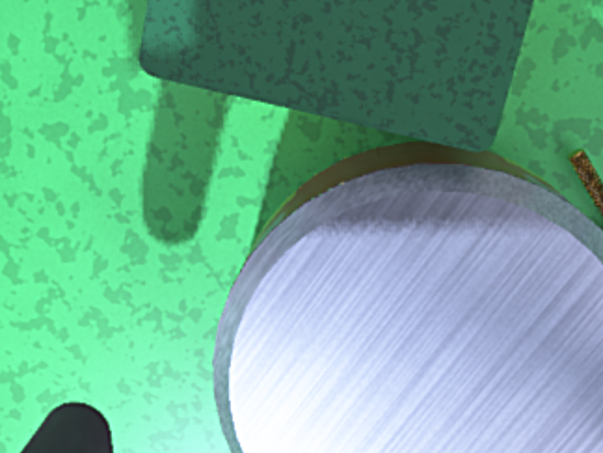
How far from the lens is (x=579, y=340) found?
0.13 metres

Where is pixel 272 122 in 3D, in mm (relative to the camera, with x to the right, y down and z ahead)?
(-6, -23, 162)

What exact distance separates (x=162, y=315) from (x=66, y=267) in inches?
0.98

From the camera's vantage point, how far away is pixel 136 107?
164 millimetres

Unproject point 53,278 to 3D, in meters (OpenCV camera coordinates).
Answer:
(-0.058, 0.012, 0.177)

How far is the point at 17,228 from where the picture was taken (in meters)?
0.17

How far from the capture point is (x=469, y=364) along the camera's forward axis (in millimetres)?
136

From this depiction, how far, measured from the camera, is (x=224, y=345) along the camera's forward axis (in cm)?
14.1

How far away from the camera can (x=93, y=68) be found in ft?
0.53

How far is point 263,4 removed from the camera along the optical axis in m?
0.12

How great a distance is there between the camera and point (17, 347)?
7.17 inches

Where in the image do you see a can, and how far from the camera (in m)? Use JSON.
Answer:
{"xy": [432, 356], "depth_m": 0.136}
